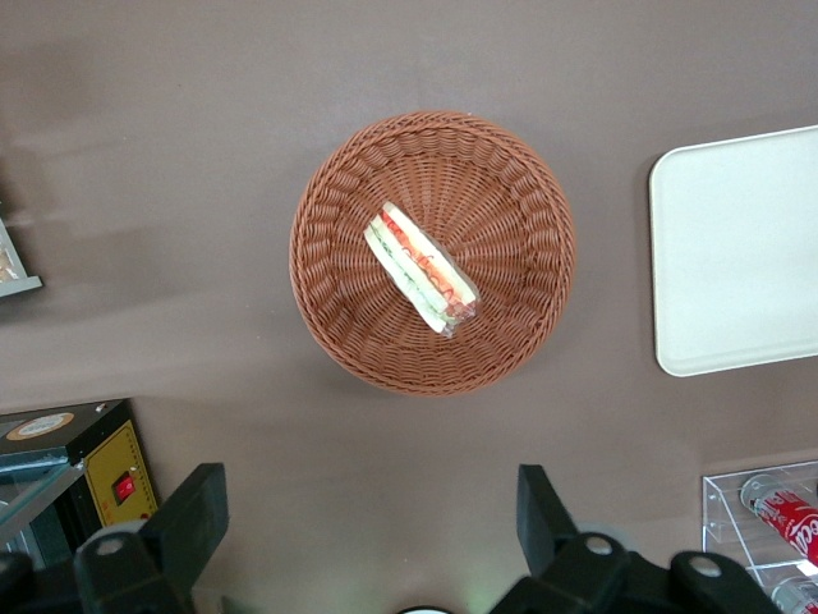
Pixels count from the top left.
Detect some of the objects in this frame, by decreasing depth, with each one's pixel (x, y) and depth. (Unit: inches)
clear acrylic box: [730, 530], 25.7 in
white tray: [735, 223], 21.9 in
brown wicker basket: [470, 183], 20.7 in
wrapped sandwich: [421, 269], 18.5 in
black and yellow machine: [68, 473], 18.3 in

